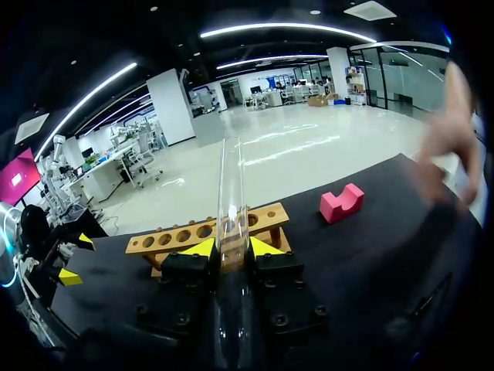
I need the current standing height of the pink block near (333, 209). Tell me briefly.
I'd say 3.8 cm.
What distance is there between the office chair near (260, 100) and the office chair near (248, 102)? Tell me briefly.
Around 49.3 cm, point to point.
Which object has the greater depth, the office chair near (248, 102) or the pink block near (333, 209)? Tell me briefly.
The office chair is further away.
